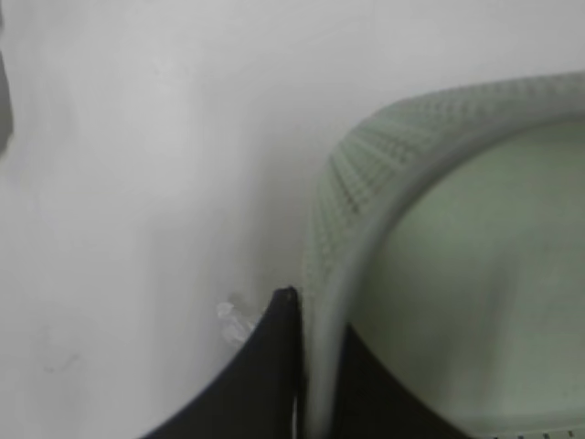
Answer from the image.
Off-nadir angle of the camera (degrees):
15 degrees
